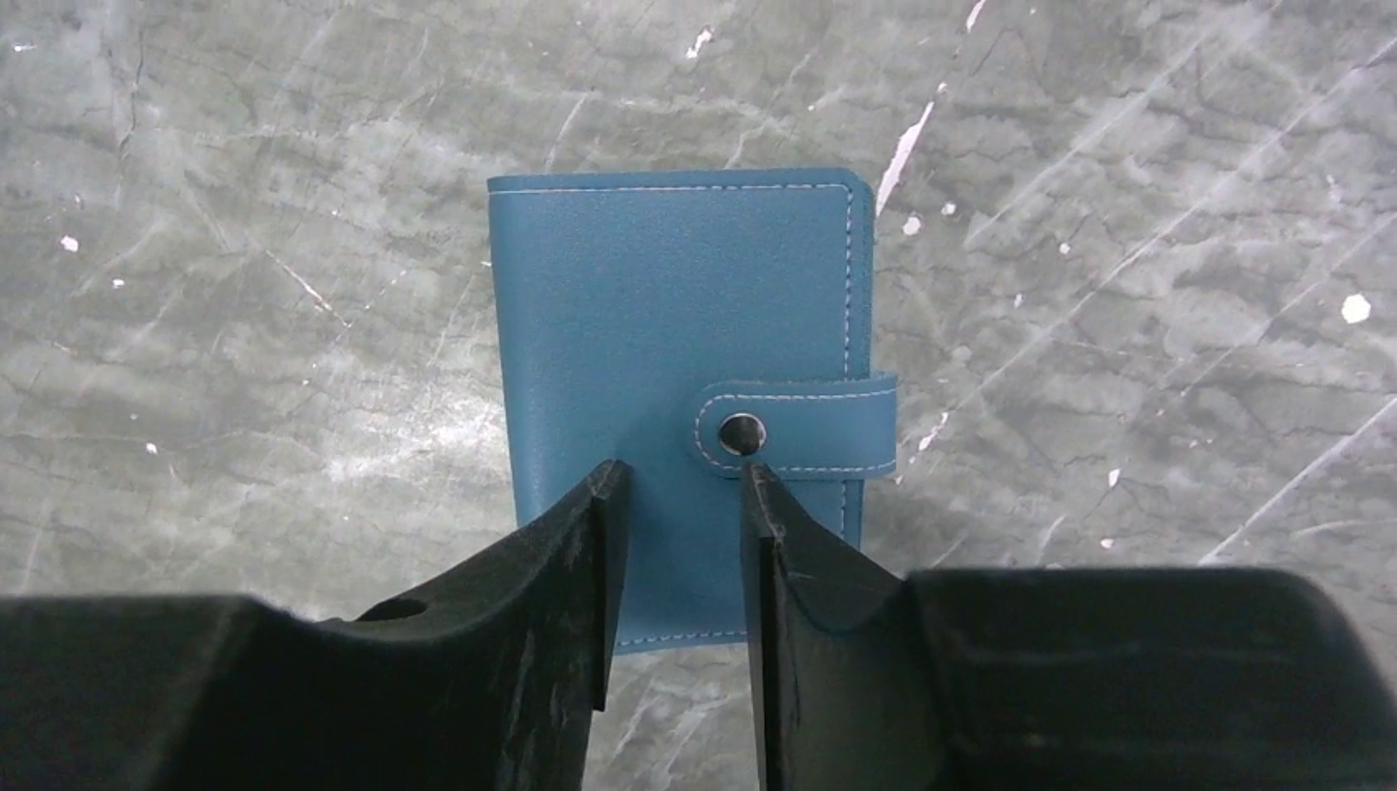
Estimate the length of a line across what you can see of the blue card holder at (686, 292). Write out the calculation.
Real span: about 10.5 cm
Edges: (681, 173), (720, 641)
Apparent span = sqrt((720 - 681)^2 + (641 - 173)^2) = 470 px
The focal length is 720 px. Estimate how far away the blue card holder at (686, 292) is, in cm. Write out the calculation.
Depth = focal length * real span / apparent span = 720 * 10.5 / 470 = 16.1 cm
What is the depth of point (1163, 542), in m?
0.180
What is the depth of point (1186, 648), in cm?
3.2
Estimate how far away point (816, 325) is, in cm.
15.1
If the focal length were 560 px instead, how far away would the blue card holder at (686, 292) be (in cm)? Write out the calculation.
Depth = focal length * real span / apparent span = 560 * 10.5 / 470 = 12.5 cm
